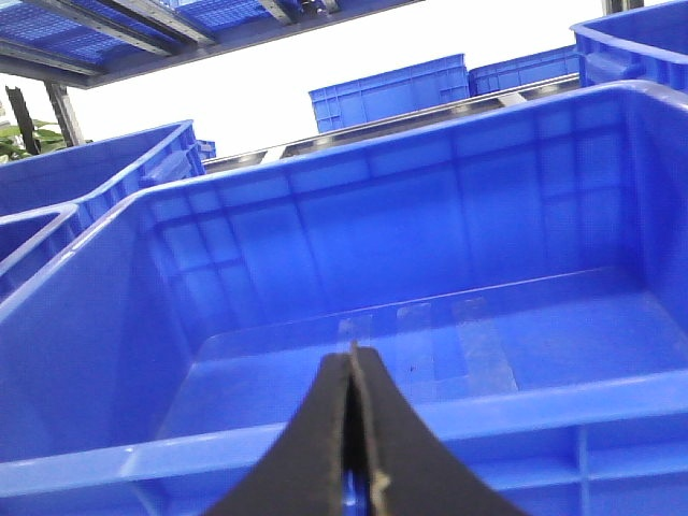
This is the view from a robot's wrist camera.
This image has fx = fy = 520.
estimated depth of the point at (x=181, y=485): 17.7 cm
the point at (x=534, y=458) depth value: 16.0 cm
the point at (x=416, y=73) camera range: 126.3 cm
